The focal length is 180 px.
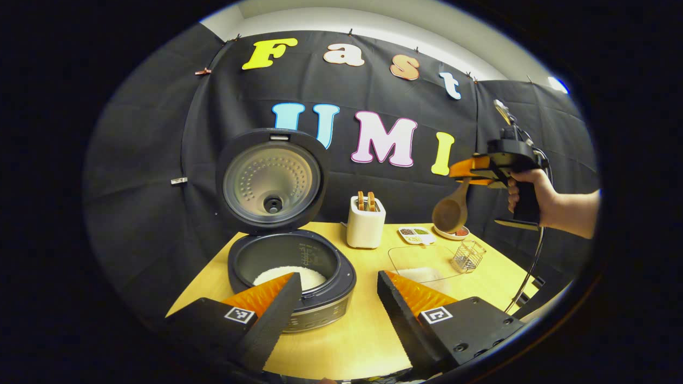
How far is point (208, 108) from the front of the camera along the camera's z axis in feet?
2.035

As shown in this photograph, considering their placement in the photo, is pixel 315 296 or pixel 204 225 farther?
pixel 204 225

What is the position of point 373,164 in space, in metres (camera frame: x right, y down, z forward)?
(0.161, -0.156, 0.845)

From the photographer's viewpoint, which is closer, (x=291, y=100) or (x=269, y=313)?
(x=269, y=313)

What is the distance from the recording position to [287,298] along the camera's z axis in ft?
0.325

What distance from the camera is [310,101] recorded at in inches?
29.04

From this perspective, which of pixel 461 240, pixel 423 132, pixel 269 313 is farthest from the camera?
pixel 423 132

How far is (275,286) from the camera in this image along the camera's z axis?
0.107 m

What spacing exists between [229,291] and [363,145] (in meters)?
0.857

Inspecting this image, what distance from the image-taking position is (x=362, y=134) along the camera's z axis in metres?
0.811

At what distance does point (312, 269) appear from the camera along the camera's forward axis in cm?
39.5

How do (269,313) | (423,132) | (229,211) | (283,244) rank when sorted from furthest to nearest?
(423,132)
(283,244)
(229,211)
(269,313)

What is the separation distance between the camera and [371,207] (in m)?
0.611

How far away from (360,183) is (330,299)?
688 mm

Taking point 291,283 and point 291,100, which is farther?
point 291,100

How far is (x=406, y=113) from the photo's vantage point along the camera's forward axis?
78.9 centimetres

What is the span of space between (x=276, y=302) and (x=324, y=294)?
0.170m

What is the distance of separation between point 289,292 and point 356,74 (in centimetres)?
104.9

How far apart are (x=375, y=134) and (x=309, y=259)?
72.2 centimetres

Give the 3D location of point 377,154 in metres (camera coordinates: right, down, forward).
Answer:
(0.182, -0.213, 0.844)

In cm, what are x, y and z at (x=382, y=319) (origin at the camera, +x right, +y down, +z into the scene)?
(9.7, 33.3, 28.7)

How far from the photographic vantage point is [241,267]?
0.829 ft

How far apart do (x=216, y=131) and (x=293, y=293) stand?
3.053 feet
